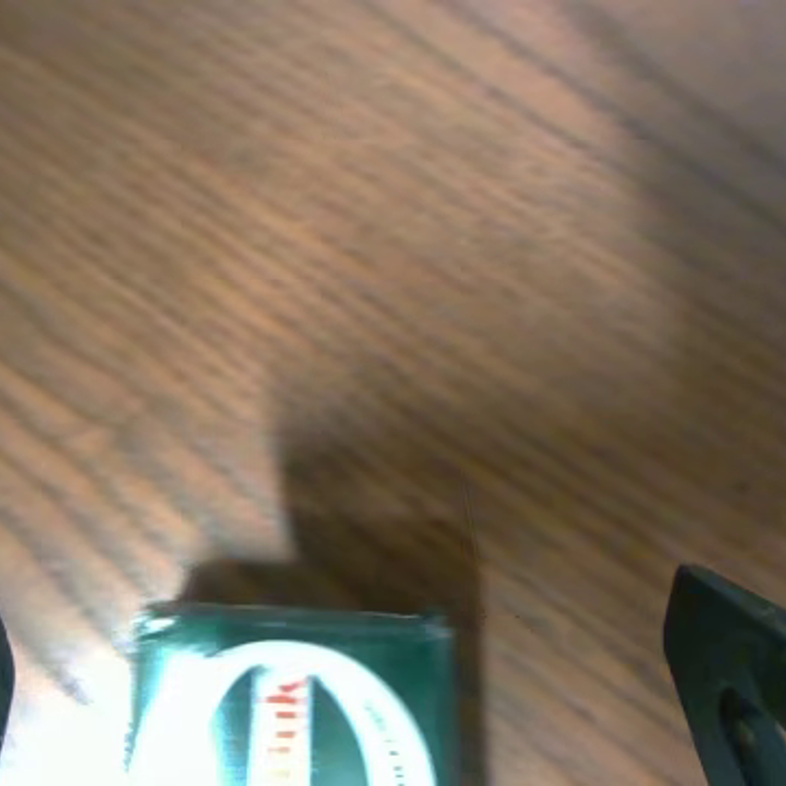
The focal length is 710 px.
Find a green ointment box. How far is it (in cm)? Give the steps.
Pixel: (293, 697)
Endpoints: (136, 694), (453, 694)
Size in pixels = 453 - 136 = 317 px
Real size ≈ 6.0 cm
Distance = focal length × real size / size in pixels = 710 × 6.0 / 317 = 13.4 cm
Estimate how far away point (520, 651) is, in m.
0.155
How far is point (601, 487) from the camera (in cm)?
15.9
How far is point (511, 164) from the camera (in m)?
0.175
